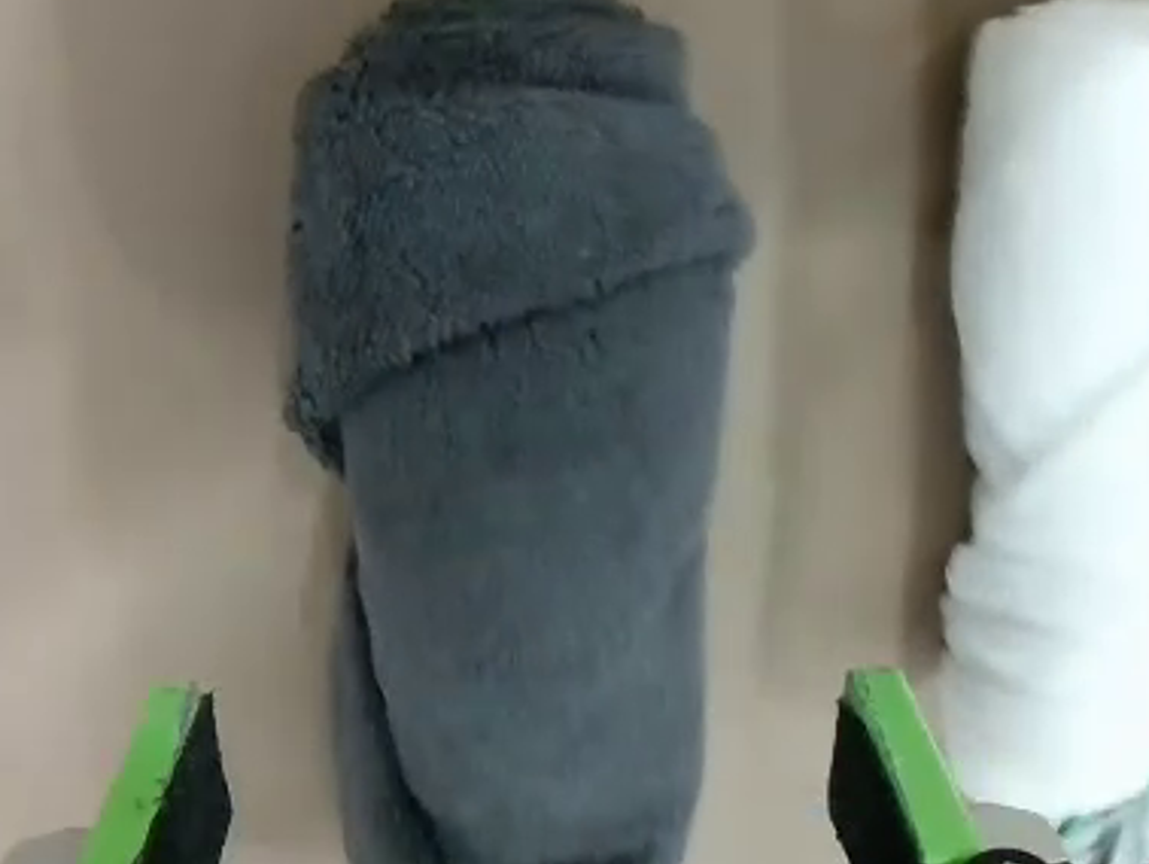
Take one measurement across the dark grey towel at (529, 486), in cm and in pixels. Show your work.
Real size ≈ 6.5 cm
Endpoints: (345, 486), (712, 486)
Size in pixels = 712 − 345 = 367 px
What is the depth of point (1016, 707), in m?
0.268
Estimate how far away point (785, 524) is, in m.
0.286
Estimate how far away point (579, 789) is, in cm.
19.7
